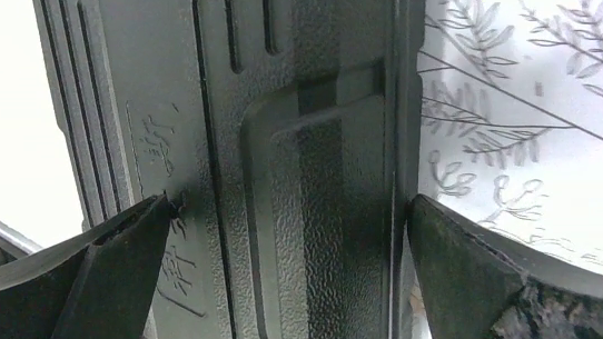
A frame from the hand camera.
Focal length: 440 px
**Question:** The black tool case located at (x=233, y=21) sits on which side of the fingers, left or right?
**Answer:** left

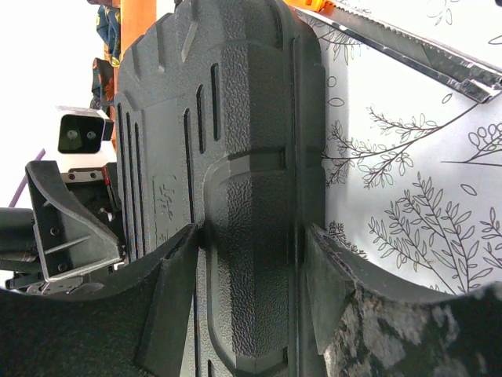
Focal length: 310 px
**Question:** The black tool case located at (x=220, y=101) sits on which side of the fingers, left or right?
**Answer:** left

